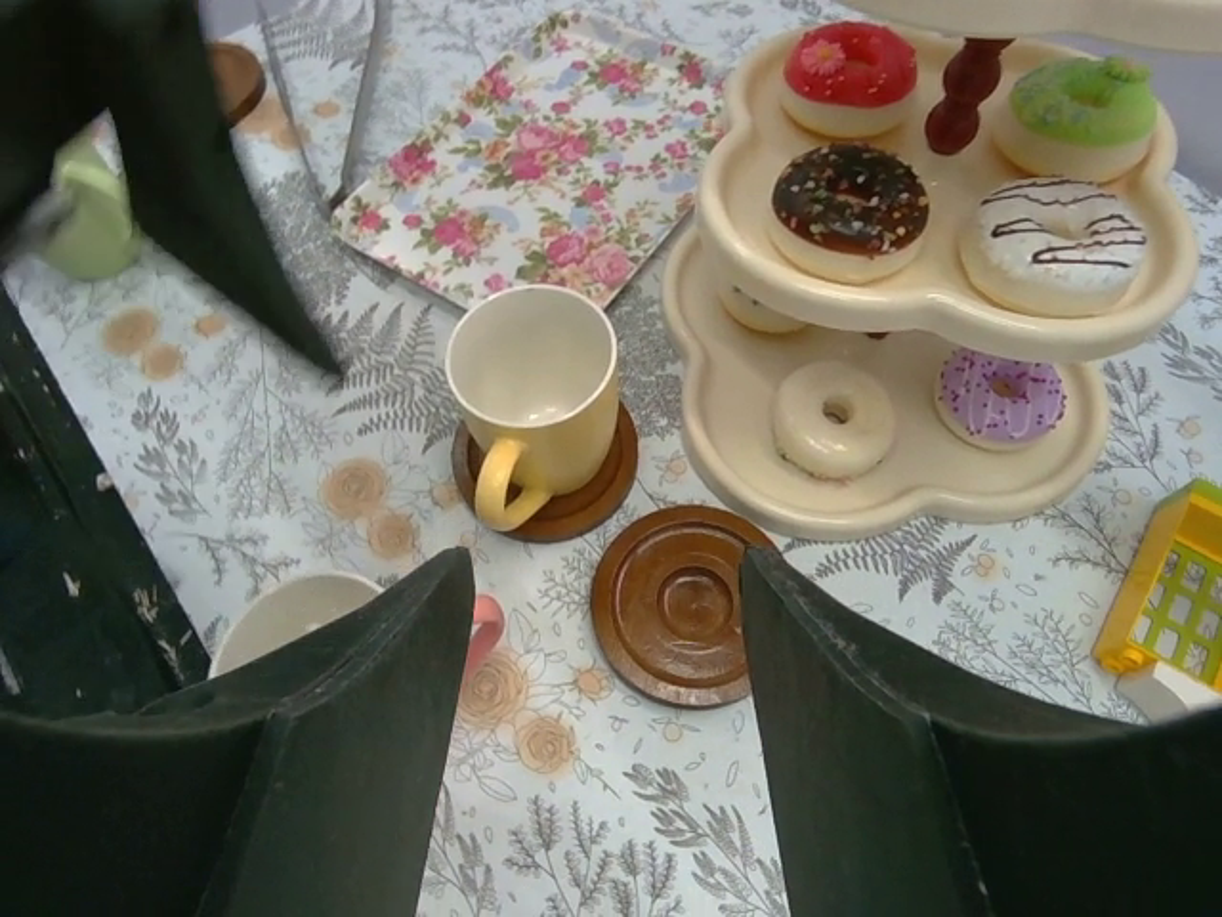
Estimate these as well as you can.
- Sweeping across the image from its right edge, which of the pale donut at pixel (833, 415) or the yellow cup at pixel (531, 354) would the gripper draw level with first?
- the pale donut
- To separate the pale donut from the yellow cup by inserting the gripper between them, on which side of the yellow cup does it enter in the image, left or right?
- right
